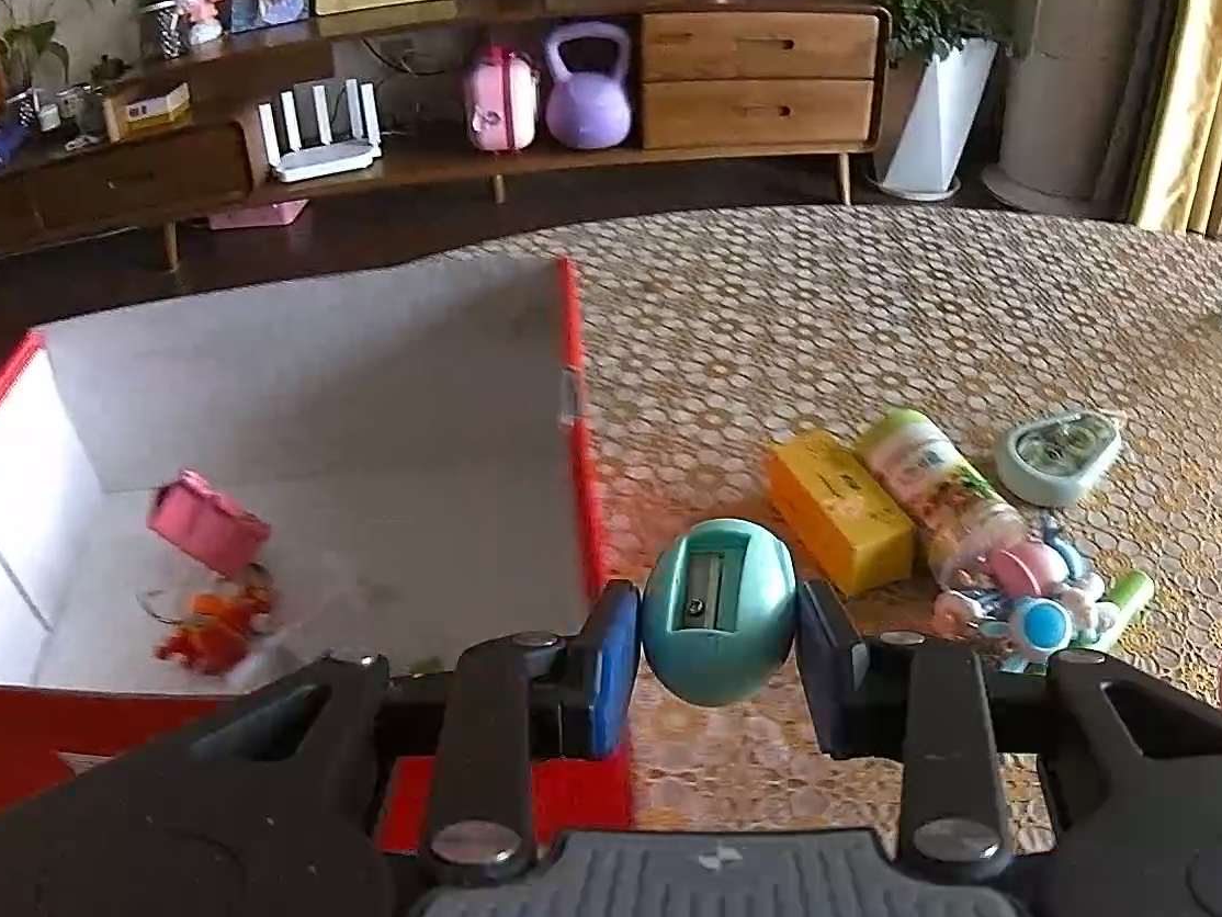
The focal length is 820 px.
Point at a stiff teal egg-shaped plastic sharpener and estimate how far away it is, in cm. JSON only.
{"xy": [719, 625], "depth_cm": 13.7}
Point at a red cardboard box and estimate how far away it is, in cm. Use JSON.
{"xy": [584, 508], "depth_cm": 22.3}
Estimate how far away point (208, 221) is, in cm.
172.4
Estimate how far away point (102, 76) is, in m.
1.387
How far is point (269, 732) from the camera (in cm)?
7.9
